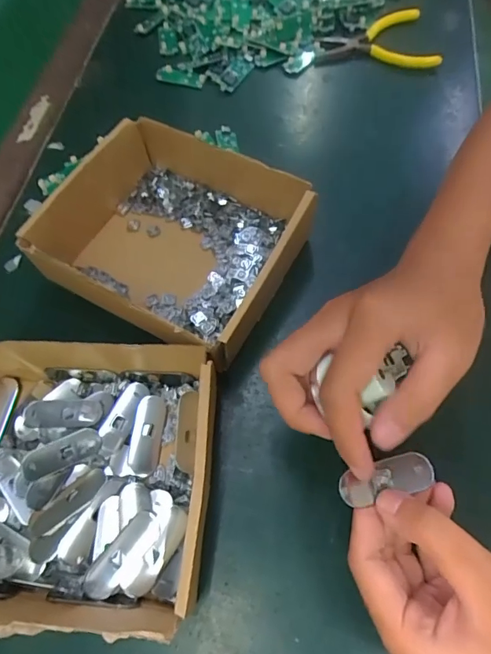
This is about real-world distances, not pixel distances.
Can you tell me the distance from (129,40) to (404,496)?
0.520 metres

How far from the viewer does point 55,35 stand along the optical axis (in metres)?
0.987

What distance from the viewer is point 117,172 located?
361 millimetres

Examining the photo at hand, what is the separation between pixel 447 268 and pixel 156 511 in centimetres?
22.3

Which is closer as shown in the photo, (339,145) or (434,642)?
(434,642)

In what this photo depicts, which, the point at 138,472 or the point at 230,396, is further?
the point at 230,396

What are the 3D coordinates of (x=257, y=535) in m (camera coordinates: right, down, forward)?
(0.007, 0.123, 0.264)

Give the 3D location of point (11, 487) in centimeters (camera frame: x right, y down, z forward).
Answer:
(-14.1, 9.7, 26.9)

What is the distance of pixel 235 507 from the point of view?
10.62 inches

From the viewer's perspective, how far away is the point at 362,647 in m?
0.236

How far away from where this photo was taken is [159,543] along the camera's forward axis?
250 mm

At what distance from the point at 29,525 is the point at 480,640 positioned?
0.234 meters

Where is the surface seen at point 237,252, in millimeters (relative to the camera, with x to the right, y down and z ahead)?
(-6, -58, 345)

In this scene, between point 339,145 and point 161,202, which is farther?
point 339,145

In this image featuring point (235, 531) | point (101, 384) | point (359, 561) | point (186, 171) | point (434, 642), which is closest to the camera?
point (434, 642)

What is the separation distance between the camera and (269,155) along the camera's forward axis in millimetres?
412

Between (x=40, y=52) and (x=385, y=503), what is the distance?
1202 mm

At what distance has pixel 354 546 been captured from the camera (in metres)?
0.210

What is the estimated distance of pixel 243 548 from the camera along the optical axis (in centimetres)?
26.1

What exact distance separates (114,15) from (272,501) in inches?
20.83

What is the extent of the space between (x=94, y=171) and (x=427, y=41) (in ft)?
1.285

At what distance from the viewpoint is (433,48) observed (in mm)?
480

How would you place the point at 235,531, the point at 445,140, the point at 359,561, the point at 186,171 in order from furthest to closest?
the point at 445,140, the point at 186,171, the point at 235,531, the point at 359,561
